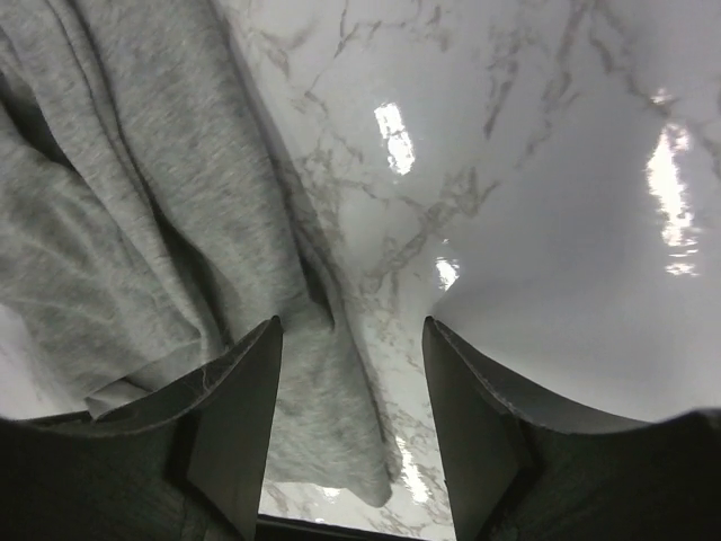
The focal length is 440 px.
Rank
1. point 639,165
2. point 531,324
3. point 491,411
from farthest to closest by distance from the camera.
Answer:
1. point 531,324
2. point 639,165
3. point 491,411

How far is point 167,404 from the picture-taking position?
80 millimetres

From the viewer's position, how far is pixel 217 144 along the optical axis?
14.1cm

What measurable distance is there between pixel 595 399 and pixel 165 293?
165 mm

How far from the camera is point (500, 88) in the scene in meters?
0.109

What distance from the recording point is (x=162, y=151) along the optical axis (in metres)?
0.150

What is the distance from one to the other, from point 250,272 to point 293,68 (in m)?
0.069

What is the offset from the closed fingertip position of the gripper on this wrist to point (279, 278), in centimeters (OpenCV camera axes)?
(-2.5, -1.8, 0.2)

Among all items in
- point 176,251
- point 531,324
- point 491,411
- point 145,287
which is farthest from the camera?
point 145,287

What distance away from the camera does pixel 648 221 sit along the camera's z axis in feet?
0.357

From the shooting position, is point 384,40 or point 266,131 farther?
point 266,131

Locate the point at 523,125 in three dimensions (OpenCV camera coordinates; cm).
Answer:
(4.2, -3.7, 11.1)

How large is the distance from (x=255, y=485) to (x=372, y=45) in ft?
0.389

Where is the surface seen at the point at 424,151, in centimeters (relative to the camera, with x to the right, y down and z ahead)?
(1.9, -3.4, 12.4)

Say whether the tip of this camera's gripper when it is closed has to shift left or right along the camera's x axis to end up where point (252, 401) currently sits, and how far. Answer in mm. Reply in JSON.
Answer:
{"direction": "left", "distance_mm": 24}

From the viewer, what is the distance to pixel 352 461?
18.5 cm

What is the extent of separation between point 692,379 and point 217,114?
0.524 ft

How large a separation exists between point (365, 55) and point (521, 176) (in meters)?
0.053

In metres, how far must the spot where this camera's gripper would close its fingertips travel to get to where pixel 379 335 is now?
0.017

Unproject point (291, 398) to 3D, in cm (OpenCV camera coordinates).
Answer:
(-2.8, 5.2, 18.0)

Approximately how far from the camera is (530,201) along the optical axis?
11.8cm

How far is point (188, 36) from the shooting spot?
134mm

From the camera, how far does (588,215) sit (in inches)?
4.49

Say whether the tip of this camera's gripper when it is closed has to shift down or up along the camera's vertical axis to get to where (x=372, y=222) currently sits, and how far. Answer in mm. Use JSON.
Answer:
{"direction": "up", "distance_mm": 36}

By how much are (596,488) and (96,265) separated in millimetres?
203

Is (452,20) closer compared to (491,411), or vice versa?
(491,411)
